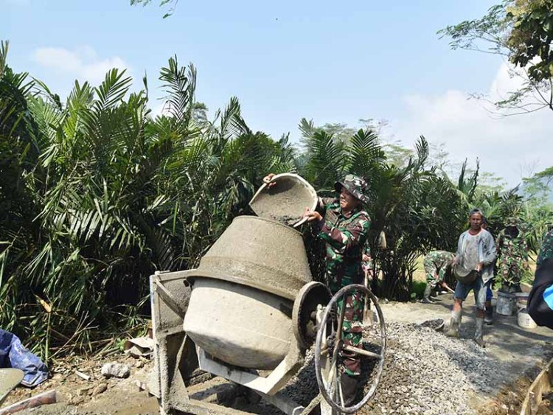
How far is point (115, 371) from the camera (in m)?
4.742
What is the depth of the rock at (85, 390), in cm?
440.2
